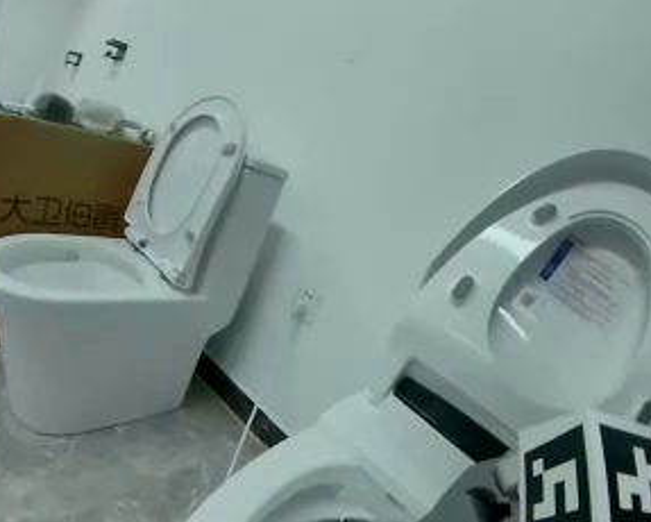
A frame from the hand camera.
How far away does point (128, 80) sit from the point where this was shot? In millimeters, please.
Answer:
1701mm
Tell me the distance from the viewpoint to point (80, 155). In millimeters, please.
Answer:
833mm
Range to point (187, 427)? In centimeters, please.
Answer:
83.9cm
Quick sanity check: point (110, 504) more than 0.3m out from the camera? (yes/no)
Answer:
yes
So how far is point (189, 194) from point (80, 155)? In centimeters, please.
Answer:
37.5cm
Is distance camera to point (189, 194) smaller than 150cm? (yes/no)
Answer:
yes
